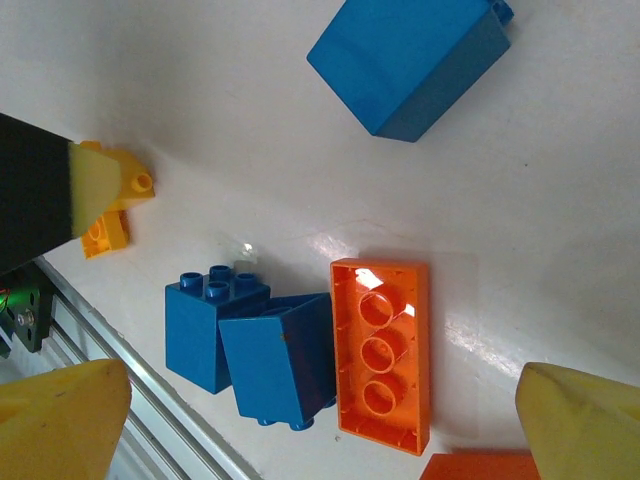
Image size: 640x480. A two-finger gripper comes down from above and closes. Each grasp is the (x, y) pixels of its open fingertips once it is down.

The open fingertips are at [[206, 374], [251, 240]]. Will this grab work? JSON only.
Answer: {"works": true}

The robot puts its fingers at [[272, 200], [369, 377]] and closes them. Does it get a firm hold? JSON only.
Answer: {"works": false, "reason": "slips"}

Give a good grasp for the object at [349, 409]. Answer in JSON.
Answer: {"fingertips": [[284, 245], [309, 450]]}

